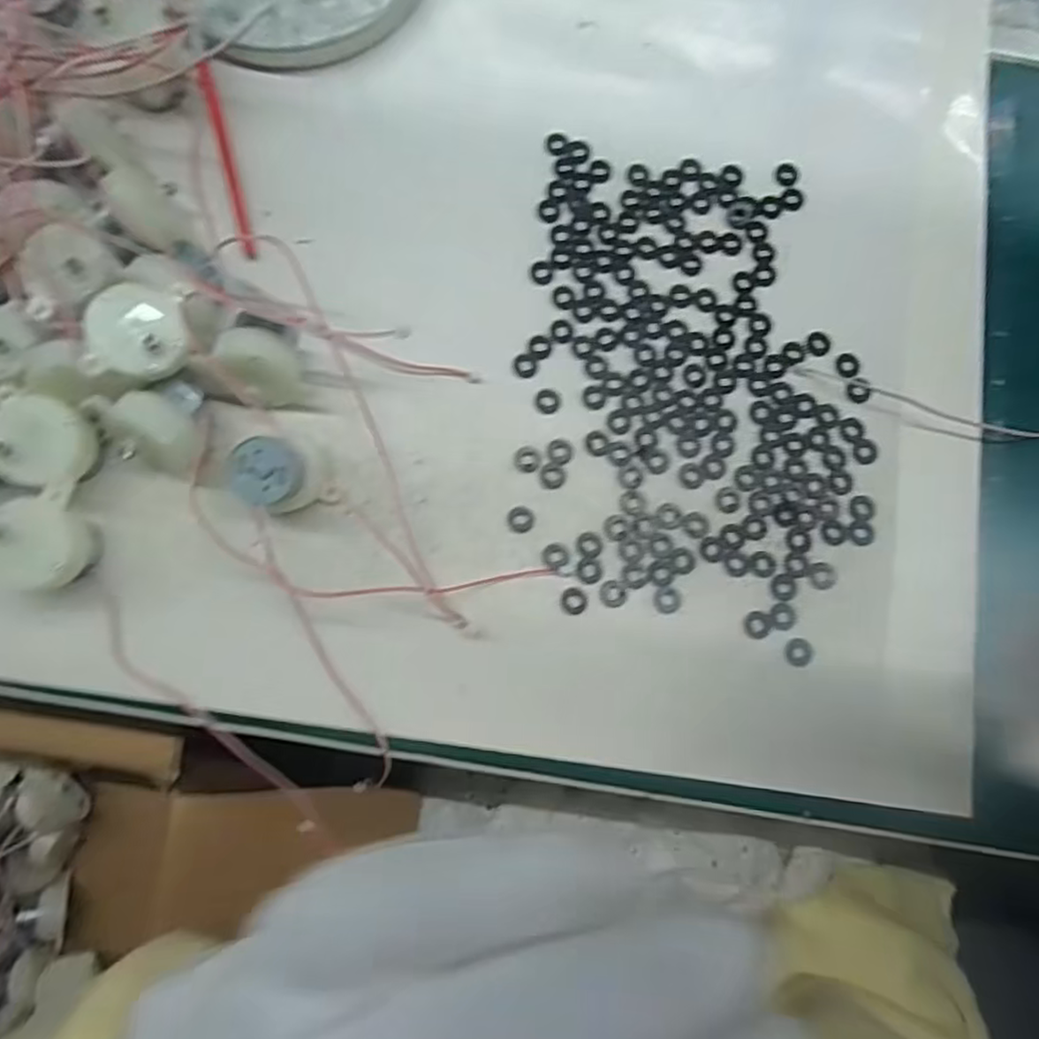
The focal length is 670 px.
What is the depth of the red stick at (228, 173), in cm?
27.9
